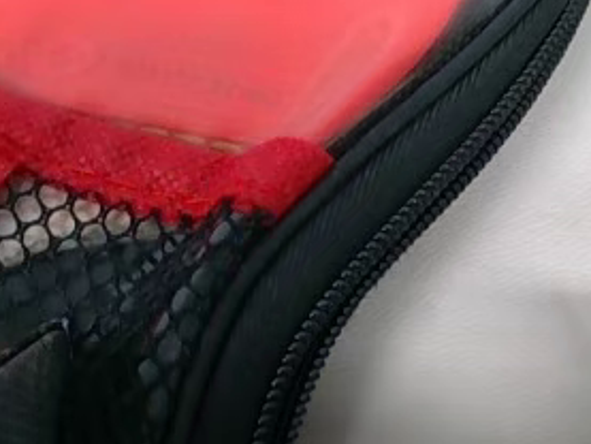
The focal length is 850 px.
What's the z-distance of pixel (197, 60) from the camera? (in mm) Roughly 124 millimetres.
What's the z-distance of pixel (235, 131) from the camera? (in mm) Roughly 116 millimetres.
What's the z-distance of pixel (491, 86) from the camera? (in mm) Roughly 117 millimetres.
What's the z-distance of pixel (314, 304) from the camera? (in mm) Roughly 101 millimetres.
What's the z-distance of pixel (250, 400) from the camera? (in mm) Roughly 94 millimetres.
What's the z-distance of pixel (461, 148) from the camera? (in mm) Roughly 115 millimetres.
